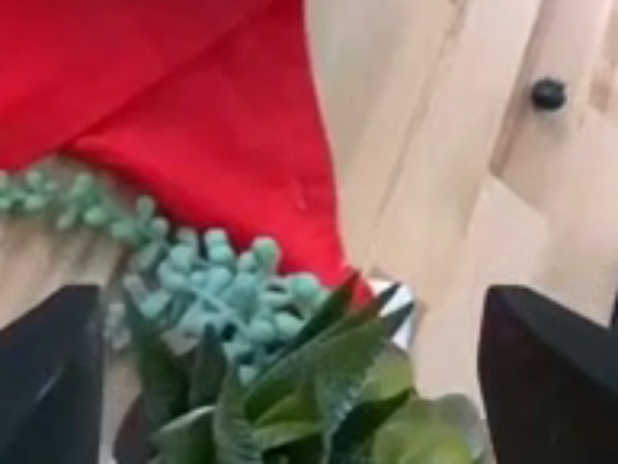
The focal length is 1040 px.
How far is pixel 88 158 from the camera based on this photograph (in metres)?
0.32

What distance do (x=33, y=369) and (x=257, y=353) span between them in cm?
20.1

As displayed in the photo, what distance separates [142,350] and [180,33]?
0.14 m

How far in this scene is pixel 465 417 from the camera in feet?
1.01

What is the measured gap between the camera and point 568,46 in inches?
19.69

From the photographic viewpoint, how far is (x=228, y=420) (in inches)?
8.89

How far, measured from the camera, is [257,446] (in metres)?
0.23

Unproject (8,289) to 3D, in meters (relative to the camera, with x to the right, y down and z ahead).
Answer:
(-0.091, 0.017, 0.306)

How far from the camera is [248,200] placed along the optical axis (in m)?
0.35

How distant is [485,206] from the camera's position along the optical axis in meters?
0.45

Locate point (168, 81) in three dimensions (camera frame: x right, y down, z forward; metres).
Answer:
(-0.048, -0.051, 0.344)

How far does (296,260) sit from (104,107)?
3.34 inches

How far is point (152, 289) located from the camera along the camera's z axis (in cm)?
33.2

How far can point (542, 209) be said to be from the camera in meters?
0.47

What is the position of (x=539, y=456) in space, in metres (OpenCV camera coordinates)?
(0.020, 0.020, 0.095)

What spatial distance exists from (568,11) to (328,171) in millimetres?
187
